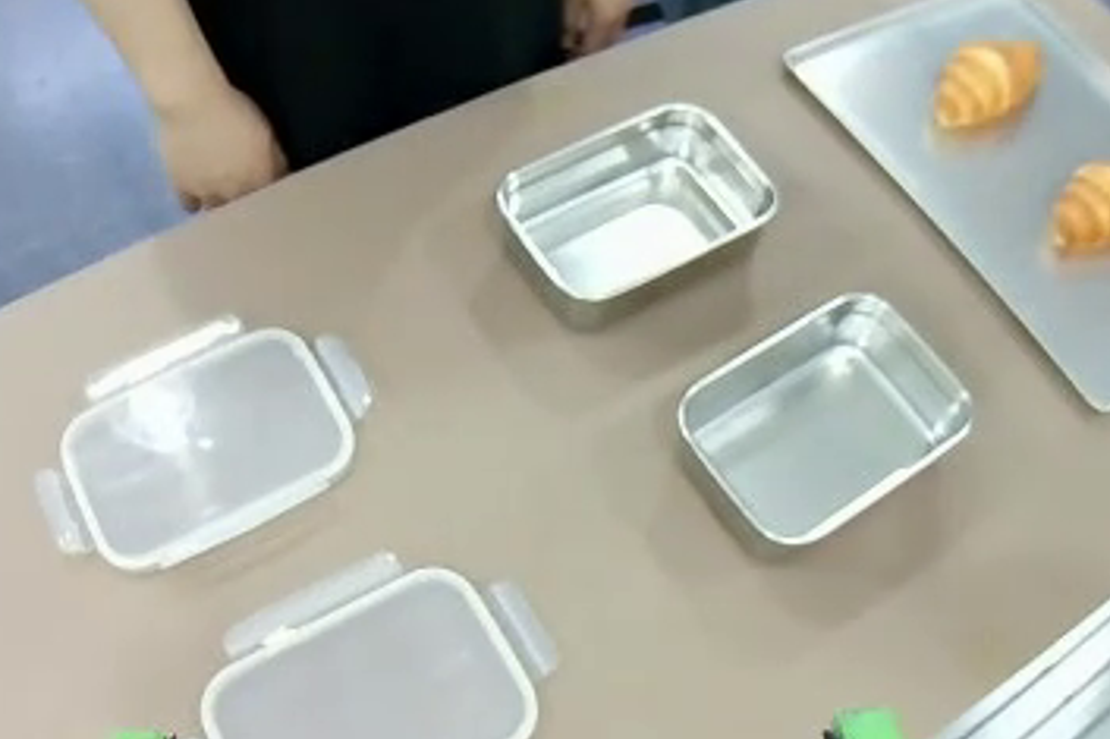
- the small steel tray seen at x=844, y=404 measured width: 131mm
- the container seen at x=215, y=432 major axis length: 239mm
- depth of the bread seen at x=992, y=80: 880mm
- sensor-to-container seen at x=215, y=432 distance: 760mm
